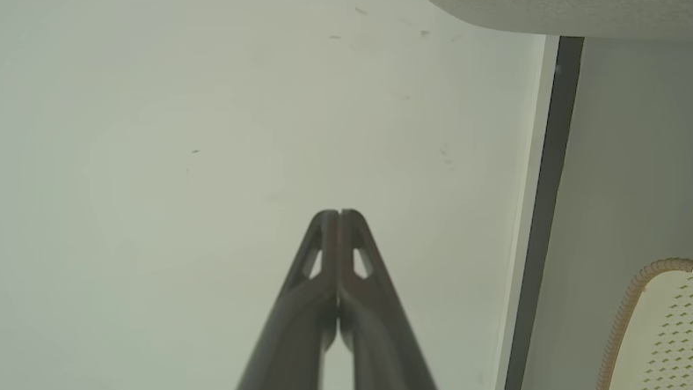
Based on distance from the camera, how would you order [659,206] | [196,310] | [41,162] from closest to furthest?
[659,206] < [41,162] < [196,310]

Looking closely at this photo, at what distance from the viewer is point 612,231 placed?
0.61 m

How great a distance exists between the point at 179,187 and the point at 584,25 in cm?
56.3

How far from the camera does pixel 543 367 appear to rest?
797 millimetres

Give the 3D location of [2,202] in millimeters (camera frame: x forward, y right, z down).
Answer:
(618, -506, 10)

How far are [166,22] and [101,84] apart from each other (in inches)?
4.91

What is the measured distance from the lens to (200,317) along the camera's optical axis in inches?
29.29

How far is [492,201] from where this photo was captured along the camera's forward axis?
2.340 ft

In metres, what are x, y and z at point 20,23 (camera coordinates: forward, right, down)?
(0.538, -0.413, -0.218)

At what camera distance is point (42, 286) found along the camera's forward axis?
678 mm

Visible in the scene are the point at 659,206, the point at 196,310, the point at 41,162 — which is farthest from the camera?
the point at 196,310

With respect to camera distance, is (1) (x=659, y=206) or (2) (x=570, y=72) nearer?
(1) (x=659, y=206)

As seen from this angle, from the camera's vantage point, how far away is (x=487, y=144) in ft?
2.21

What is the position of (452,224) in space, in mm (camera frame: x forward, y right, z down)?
(724, 183, 50)

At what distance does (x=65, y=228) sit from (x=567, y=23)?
70.6cm

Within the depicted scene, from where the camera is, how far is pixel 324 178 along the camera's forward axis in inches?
26.28

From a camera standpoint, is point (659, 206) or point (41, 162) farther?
point (41, 162)

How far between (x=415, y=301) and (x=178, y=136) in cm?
49.4

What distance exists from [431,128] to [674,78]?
0.31 meters

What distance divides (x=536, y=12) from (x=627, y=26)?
65 mm

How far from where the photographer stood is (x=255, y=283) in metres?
0.73

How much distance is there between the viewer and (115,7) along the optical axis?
546 mm

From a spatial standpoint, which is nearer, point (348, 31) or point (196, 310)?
point (348, 31)
